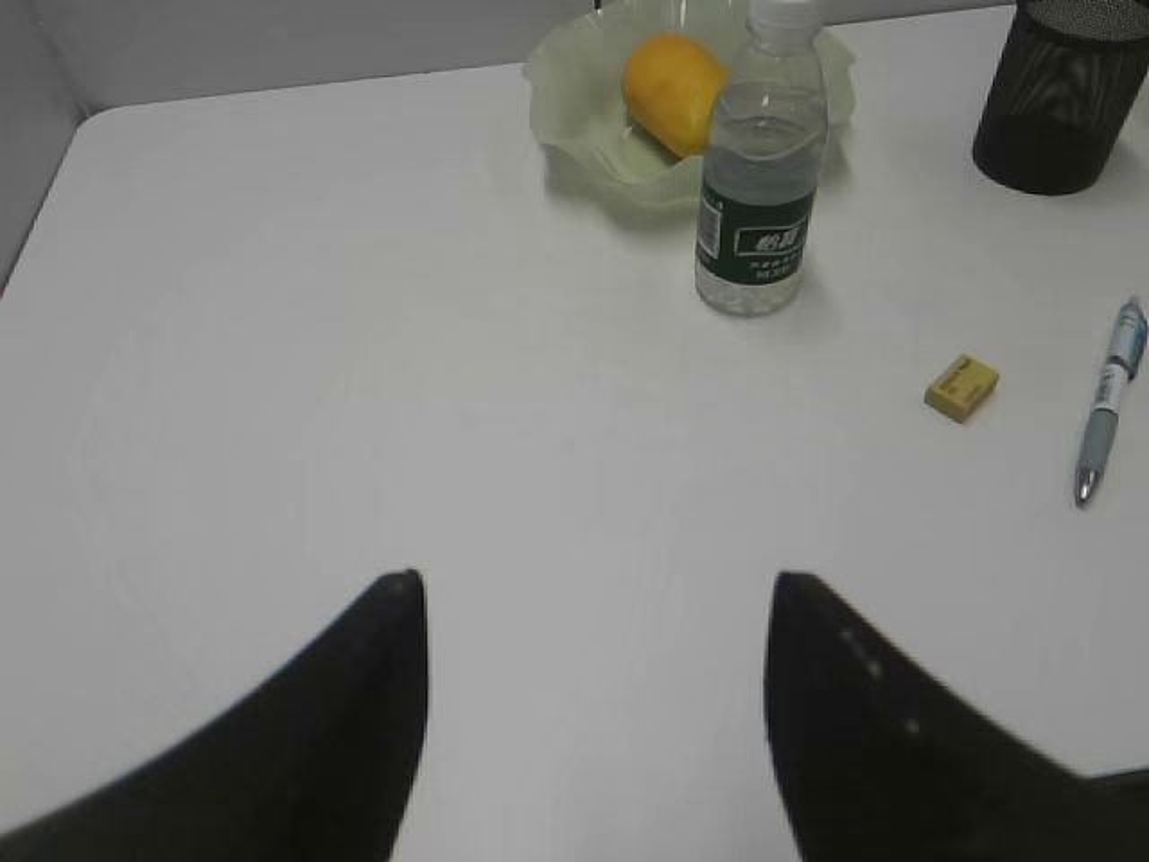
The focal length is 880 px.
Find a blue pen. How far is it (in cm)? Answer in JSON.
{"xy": [1126, 345], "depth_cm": 45.3}
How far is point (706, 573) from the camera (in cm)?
39.2
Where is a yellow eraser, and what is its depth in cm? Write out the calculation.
Position in the image: (966, 381)
Opposite edges: (940, 411), (984, 365)
Apparent span = sqrt((984 - 940)^2 + (411 - 365)^2) = 64 px
Physical span ≈ 3.3 cm
Distance = focal length * physical span / apparent span = 880 * 3.3 / 64 = 45.4 cm
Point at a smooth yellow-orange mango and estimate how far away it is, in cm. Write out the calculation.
Position in the image: (672, 81)
Opposite edges: (655, 138), (687, 38)
Apparent span = sqrt((687 - 655)^2 + (138 - 38)^2) = 105 px
Physical span ≈ 7.1 cm
Distance = focal length * physical span / apparent span = 880 * 7.1 / 105 = 59.5 cm
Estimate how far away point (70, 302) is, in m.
0.53
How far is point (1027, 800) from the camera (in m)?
0.07
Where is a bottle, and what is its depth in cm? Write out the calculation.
Position in the image: (767, 124)
Opposite edges: (708, 145), (819, 165)
Apparent span = sqrt((819 - 708)^2 + (165 - 145)^2) = 113 px
Physical span ≈ 5.5 cm
Distance = focal length * physical span / apparent span = 880 * 5.5 / 113 = 42.8 cm
